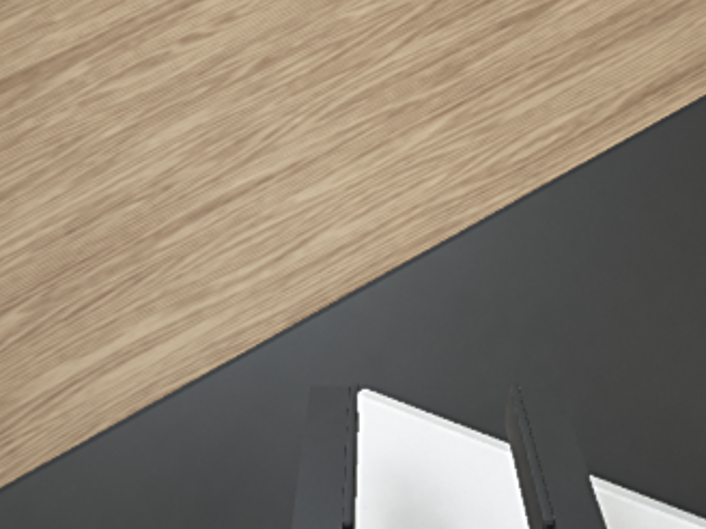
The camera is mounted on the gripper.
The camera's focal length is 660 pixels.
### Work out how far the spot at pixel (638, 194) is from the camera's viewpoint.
Roughly 218 millimetres.

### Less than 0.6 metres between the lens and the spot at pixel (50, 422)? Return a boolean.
False

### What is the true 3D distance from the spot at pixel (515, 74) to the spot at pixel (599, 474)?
About 954 millimetres apart.

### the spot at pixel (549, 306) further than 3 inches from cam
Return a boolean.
True

